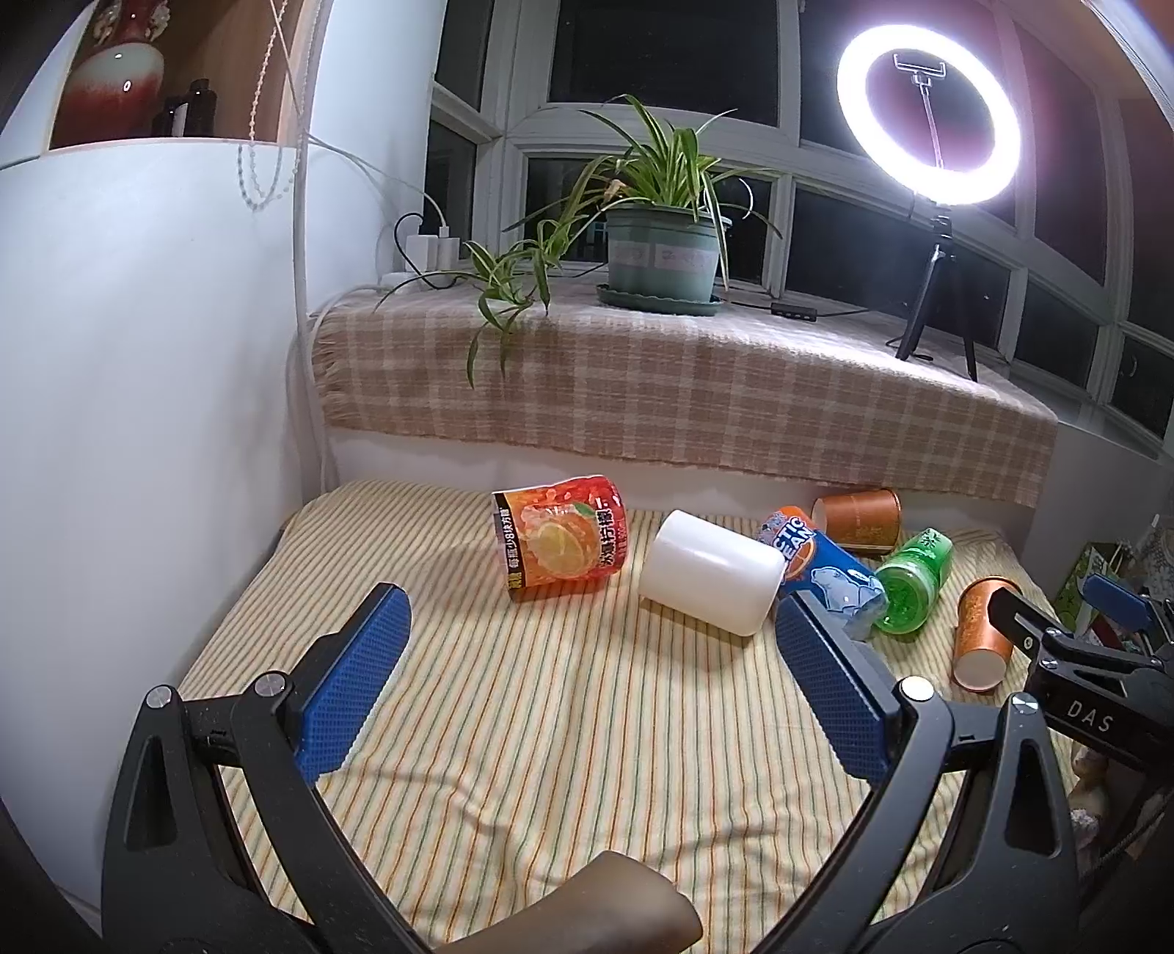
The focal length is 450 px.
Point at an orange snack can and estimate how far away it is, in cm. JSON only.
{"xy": [556, 531], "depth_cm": 32.8}
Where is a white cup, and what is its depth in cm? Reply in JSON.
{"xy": [706, 571], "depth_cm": 30.5}
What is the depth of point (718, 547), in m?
0.312
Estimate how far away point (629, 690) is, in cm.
27.7
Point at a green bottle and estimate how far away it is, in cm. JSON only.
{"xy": [915, 574], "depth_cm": 28.9}
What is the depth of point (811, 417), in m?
0.403
